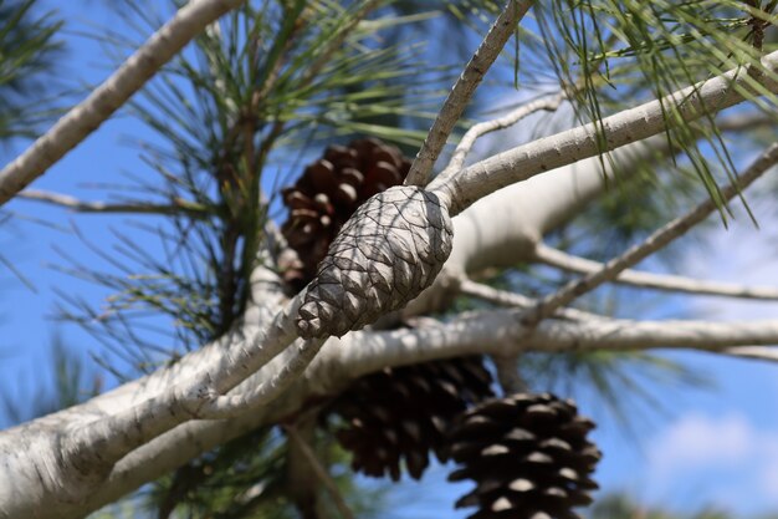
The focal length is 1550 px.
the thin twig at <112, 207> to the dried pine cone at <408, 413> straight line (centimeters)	18
